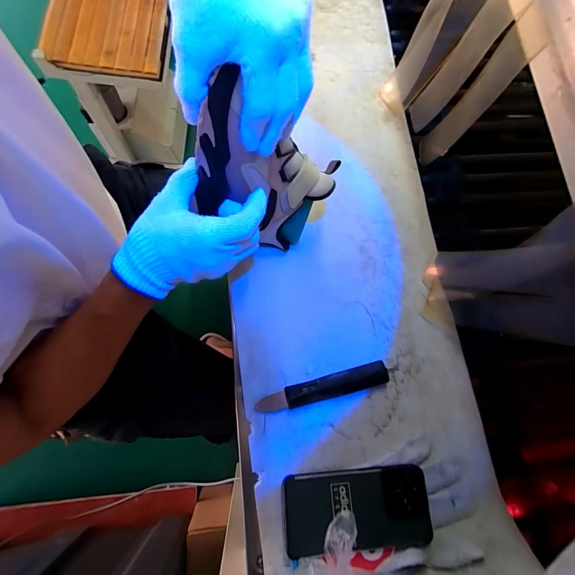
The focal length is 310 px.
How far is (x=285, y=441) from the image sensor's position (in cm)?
37.9

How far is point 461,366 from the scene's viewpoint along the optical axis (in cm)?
41.4

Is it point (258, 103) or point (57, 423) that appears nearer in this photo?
point (258, 103)

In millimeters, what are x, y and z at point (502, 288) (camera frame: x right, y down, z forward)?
(229, 1, 332)

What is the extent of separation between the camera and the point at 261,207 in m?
0.311

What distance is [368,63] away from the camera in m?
0.522

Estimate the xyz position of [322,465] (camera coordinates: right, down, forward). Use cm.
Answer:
(4.2, 21.4, 37.3)

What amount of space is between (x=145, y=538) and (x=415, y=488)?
0.760 meters

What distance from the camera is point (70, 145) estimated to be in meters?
0.327

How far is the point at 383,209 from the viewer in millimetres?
461

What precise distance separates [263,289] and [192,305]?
1.808 ft

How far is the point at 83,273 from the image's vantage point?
347 mm

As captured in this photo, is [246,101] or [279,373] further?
[279,373]

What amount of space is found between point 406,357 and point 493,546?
221mm

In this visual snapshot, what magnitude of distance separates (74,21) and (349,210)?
91.9 centimetres

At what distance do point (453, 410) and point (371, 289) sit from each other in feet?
0.607

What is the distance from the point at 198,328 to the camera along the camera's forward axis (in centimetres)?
91.5

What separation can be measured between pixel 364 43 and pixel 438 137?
0.760ft

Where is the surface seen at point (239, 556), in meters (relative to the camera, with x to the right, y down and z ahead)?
(-0.075, 0.423, 0.489)

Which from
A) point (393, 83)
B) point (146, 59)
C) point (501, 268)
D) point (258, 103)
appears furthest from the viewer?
point (146, 59)

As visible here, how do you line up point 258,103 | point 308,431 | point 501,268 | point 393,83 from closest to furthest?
1. point 258,103
2. point 501,268
3. point 308,431
4. point 393,83

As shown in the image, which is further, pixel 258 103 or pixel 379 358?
pixel 379 358

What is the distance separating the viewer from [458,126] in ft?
1.368
